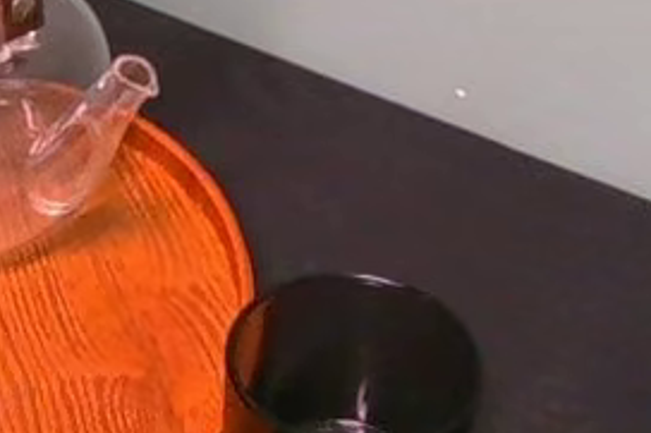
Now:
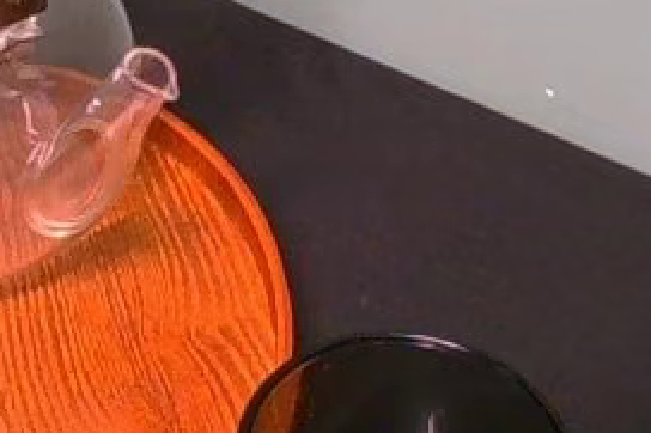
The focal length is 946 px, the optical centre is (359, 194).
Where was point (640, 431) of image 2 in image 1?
[535, 356]
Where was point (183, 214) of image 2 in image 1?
[152, 198]
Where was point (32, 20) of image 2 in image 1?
[31, 35]
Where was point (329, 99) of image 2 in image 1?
[272, 102]
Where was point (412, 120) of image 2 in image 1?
[345, 119]
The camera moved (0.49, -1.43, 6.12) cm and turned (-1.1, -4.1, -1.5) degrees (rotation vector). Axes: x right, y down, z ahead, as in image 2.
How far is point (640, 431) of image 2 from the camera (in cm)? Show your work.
In image 1: (535, 356)
Lens distortion: small
With the camera's turn undone = (535, 356) rotated by (1.1, 4.1, 1.5) degrees = (601, 345)
Shift in y = 345 - 431 = -86 px
Pixels from centre = 345 - 194 = 151 px
Depth = (focal length * move down - pixels from centre * move ahead) / shift = (946 * (-1.43) - 151 * 6.12) / (-86) = (-1352.78 - 924.12) / (-86) = -2276.9 / (-86) = 26.5 cm
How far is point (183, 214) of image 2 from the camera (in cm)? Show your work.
In image 1: (152, 198)
Lens distortion: small
With the camera's turn undone = (152, 198) rotated by (1.1, 4.1, 1.5) degrees = (222, 175)
Shift in x = 222 - 183 = 39 px
Pixels from centre = 222 - 359 = -137 px
Depth = (focal length * move right - pixels from centre * move ahead) / shift = (946 * 0.49 - (-137) * 6.12) / 39 = (463.54 - (-838.44)) / 39 = 1301.98 / 39 = 33.4 cm
